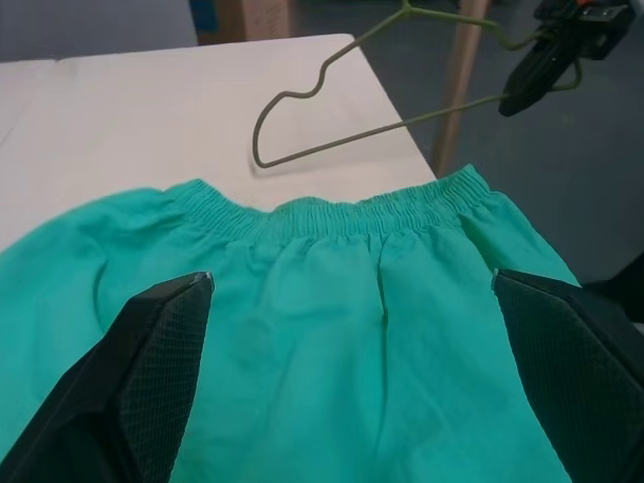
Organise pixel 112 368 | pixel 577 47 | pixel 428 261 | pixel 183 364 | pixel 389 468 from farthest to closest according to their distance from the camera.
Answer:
pixel 577 47
pixel 428 261
pixel 389 468
pixel 183 364
pixel 112 368

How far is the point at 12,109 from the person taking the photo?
17.77 inches

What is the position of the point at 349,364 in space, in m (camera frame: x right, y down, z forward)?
(0.013, 0.059, 0.200)

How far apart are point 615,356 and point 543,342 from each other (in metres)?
0.020

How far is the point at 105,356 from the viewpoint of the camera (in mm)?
66

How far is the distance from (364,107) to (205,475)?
1.170 ft

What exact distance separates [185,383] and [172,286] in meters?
0.020

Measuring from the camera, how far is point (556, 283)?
0.285 ft

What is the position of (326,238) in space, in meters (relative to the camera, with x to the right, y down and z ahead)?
(0.003, -0.002, 0.256)

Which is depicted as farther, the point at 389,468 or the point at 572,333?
the point at 389,468

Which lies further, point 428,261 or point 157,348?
point 428,261

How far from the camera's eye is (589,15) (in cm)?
32.1

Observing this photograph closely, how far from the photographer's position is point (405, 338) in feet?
0.694

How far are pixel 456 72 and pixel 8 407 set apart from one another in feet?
2.321

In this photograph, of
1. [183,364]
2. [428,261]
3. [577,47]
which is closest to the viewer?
[183,364]

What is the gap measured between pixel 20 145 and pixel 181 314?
16.54 inches

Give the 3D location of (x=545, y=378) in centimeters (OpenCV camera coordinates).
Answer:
(4.5, 2.8, 8.3)

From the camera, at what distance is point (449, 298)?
8.62 inches

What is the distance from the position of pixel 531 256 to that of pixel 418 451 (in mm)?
131

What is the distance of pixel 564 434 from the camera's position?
7.7 centimetres

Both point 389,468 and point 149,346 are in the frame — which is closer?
point 149,346

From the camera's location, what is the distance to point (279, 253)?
251 mm

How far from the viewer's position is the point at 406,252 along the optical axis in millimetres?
252
